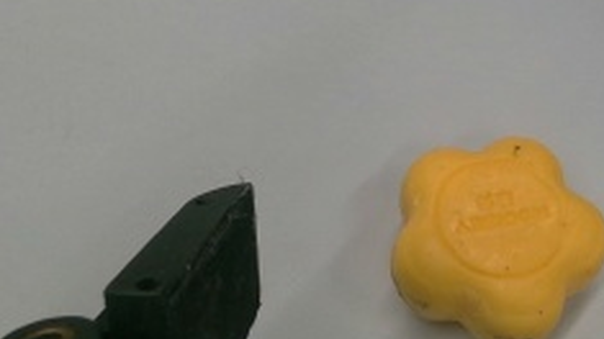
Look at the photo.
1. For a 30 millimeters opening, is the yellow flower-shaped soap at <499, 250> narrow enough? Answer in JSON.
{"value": false}
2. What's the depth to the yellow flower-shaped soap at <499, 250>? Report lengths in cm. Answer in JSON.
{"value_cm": 15.4}
